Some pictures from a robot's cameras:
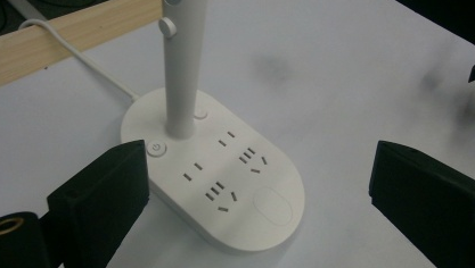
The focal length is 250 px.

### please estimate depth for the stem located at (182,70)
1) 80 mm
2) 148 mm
2)

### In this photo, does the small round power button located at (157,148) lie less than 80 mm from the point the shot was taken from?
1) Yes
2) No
2)

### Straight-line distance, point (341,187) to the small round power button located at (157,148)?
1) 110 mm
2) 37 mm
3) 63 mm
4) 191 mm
4)

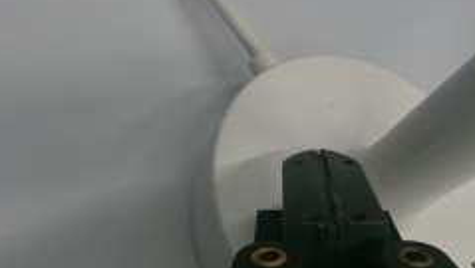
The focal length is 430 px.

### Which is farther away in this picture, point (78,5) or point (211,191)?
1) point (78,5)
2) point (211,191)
1)

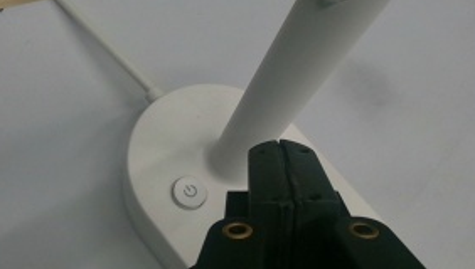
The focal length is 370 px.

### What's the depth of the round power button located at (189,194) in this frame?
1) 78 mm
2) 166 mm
2)

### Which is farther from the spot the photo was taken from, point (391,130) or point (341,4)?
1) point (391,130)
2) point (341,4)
1)

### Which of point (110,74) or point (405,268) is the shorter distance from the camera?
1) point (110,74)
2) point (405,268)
2)

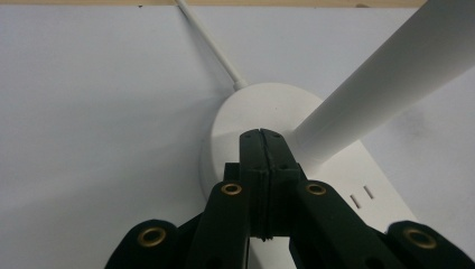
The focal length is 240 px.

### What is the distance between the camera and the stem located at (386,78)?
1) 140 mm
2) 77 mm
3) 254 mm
2)

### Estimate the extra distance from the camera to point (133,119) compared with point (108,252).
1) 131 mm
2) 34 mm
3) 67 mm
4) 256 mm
2)

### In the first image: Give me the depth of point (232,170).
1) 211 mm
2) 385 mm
1)

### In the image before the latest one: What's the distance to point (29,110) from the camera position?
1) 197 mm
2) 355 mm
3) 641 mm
1)

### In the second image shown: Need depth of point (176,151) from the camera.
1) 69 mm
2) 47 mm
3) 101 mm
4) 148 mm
4)

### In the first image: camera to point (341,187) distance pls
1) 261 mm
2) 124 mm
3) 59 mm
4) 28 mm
1)

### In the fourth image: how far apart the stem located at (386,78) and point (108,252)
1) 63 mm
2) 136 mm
2)

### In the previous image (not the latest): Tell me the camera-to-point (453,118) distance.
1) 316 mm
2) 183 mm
1)

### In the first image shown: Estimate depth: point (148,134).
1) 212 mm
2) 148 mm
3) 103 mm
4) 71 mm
1)

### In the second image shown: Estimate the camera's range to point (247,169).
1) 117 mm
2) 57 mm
1)

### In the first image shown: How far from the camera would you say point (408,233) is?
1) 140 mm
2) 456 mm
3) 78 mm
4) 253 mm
3)

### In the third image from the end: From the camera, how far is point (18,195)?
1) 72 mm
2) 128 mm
2)

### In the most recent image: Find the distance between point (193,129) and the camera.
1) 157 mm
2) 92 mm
1)

